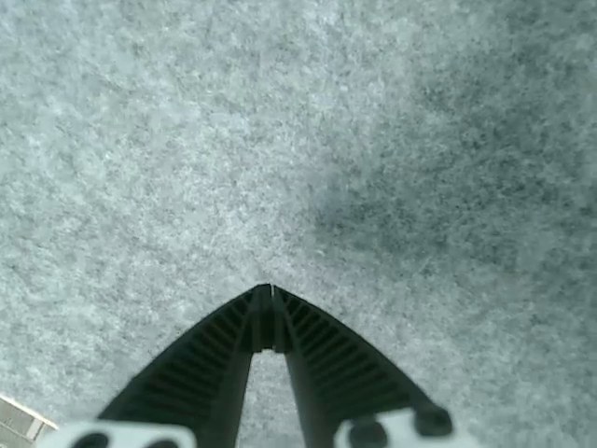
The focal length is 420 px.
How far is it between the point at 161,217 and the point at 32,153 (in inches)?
1.99

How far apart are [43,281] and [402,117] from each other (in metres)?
0.146

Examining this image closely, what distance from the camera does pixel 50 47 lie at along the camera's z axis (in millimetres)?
140

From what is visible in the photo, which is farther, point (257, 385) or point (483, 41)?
point (257, 385)

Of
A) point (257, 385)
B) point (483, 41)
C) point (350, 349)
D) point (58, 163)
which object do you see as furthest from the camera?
point (257, 385)

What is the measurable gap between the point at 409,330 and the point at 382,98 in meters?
0.085

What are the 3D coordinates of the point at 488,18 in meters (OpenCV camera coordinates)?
(0.058, -0.063, 0.129)

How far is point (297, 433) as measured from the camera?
176 mm

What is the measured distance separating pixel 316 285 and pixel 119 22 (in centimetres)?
11.1

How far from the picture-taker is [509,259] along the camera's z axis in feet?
0.488

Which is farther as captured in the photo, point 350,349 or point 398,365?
point 398,365

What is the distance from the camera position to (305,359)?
99 mm

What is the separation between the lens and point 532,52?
0.131 metres

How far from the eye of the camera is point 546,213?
0.143 m

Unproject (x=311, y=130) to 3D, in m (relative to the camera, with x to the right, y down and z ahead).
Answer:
(0.005, -0.032, 0.142)

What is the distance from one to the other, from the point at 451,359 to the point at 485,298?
28 mm

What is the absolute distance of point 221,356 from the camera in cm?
9.9

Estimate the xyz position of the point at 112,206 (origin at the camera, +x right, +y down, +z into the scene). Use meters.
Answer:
(-0.067, -0.007, 0.154)

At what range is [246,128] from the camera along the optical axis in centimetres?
14.3

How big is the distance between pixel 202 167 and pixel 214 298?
50 mm

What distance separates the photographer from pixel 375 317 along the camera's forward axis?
0.520 ft

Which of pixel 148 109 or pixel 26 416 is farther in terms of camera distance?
pixel 26 416

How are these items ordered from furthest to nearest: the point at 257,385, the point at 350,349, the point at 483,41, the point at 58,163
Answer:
1. the point at 257,385
2. the point at 58,163
3. the point at 483,41
4. the point at 350,349
